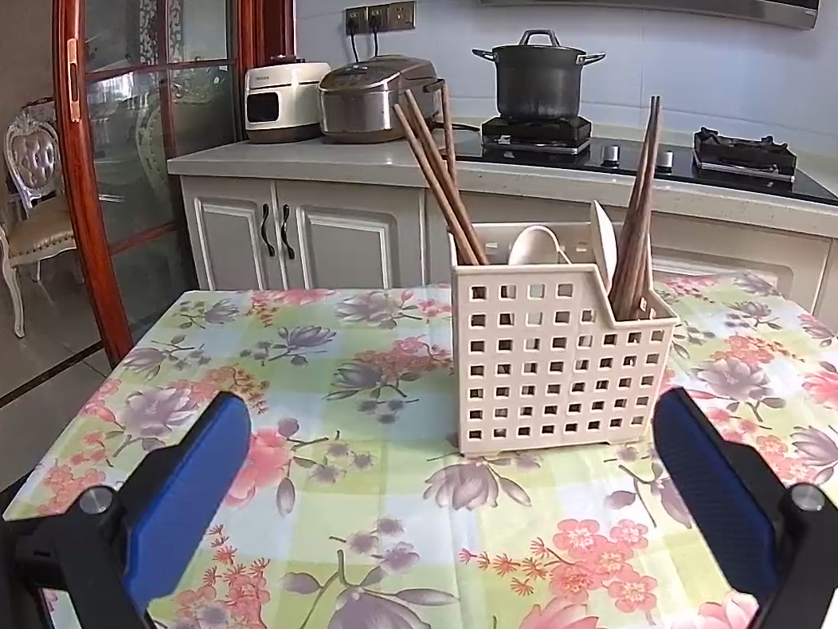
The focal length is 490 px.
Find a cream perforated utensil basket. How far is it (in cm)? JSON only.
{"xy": [549, 368], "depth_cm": 30.3}
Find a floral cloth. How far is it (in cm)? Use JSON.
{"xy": [376, 588], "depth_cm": 22.8}
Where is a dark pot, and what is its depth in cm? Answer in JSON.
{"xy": [540, 80], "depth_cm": 97.5}
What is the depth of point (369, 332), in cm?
50.7
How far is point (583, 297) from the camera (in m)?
0.285
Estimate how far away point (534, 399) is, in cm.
31.3
